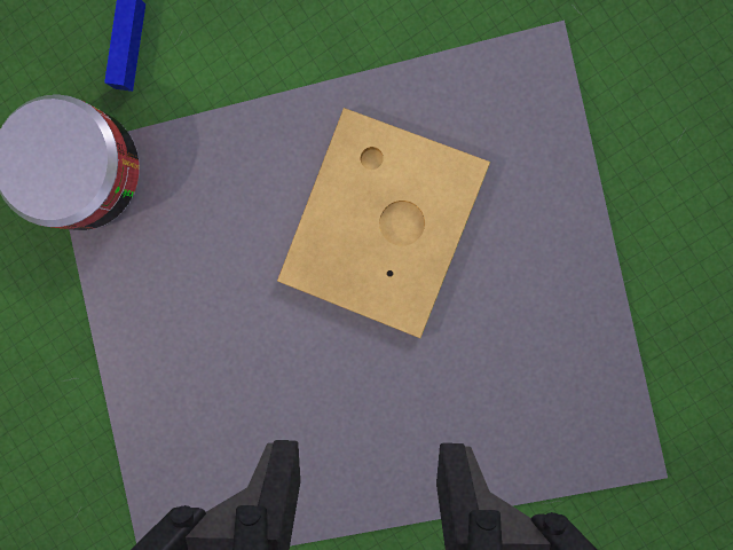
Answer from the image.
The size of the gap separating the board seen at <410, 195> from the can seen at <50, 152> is 4.6 inches.
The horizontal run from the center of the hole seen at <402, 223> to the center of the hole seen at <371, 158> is 1.9 inches.
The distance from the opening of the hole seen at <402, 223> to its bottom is 0.2 inches.
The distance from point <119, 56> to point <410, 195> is 8.6 inches.
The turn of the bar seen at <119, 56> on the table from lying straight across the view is 81°.
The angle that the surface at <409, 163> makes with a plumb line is 90°.
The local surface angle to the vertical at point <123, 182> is 0°.
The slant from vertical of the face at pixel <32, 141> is 90°.
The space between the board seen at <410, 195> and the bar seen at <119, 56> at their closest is 5.8 inches.
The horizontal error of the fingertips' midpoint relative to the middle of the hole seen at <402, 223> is 3.3 inches.
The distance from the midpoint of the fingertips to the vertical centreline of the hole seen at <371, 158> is 5.0 inches.
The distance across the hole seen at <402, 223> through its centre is 1.2 inches.
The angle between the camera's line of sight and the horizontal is 85°.
